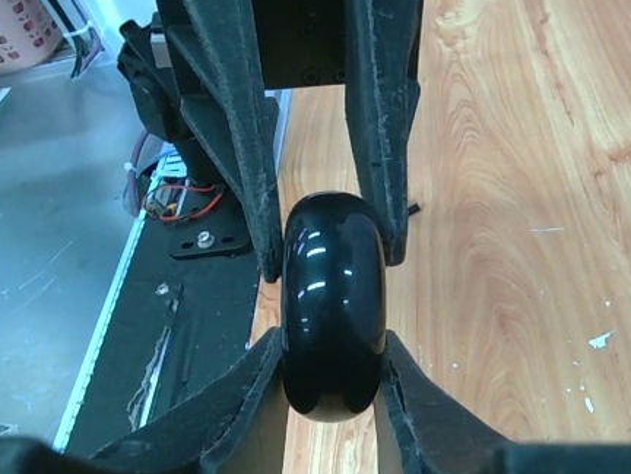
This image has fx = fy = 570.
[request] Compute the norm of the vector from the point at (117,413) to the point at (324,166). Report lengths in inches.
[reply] 10.1
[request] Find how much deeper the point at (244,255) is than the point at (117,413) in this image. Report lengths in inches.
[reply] 2.7
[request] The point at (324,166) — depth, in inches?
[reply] 19.7
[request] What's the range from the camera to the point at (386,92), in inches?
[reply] 4.8
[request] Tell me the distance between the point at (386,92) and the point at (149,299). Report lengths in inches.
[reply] 14.2
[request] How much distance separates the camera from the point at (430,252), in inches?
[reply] 15.9
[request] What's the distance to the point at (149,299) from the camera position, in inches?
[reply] 17.6
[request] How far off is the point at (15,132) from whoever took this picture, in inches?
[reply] 27.3
